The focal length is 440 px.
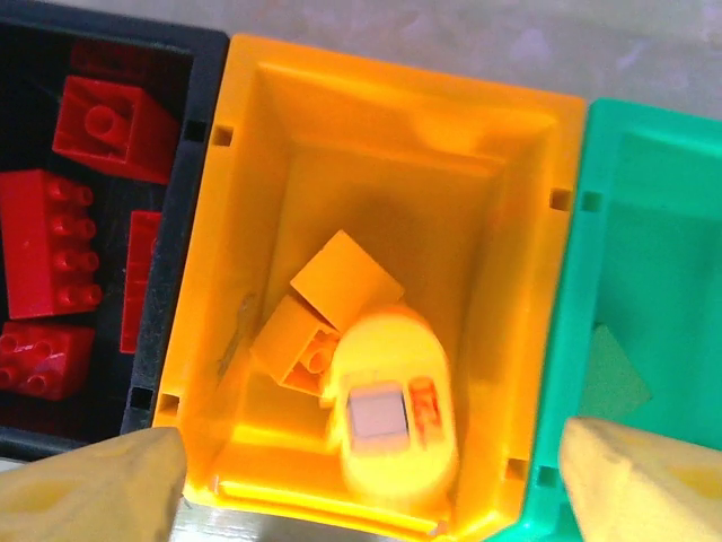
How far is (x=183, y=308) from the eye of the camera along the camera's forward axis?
14.2 centimetres

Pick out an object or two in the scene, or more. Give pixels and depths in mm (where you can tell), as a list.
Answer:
- black container (193, 46): 144 mm
- orange-yellow container (340, 125): 182 mm
- green container (654, 226): 217 mm
- rounded yellow lego (395, 419)

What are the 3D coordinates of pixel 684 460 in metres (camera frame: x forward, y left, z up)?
(0.070, -0.052, -0.031)

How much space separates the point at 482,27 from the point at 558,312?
158mm

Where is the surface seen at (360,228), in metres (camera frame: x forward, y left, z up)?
(0.217, 0.002, 0.021)

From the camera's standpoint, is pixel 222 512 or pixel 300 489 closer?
pixel 300 489

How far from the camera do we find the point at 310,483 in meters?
0.178

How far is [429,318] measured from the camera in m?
0.216

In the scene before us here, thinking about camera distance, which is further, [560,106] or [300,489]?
[300,489]

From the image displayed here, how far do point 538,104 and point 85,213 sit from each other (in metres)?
0.208

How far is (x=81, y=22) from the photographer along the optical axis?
146 millimetres

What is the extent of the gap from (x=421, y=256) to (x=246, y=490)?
0.421ft

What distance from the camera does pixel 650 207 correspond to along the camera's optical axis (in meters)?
0.216

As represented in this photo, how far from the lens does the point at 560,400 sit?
140mm

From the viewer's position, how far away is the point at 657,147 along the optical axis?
0.148m

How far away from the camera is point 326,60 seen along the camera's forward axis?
144mm

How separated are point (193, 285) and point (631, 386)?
17.9 centimetres

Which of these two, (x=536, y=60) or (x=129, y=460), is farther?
(x=536, y=60)
